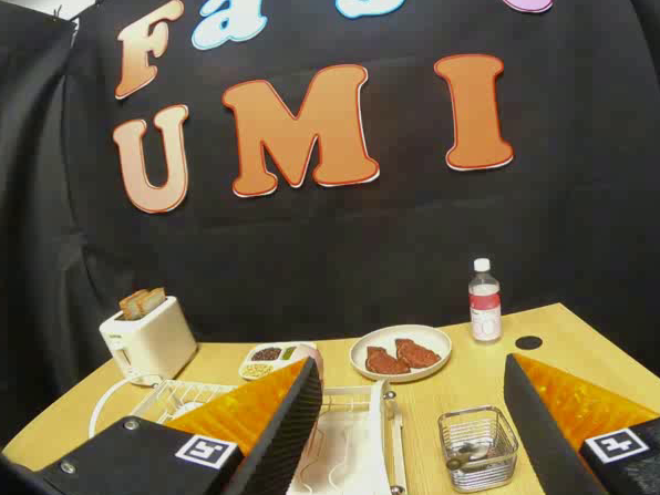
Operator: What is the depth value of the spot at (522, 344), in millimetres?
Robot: around 576 mm
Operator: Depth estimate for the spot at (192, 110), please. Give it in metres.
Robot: around 0.790 m
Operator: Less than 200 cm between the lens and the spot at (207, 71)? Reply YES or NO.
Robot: YES
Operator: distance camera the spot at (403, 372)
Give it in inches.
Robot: around 22.7 in
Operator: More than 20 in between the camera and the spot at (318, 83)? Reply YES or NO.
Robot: YES
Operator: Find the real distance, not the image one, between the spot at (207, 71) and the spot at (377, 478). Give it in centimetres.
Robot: around 96.7 cm
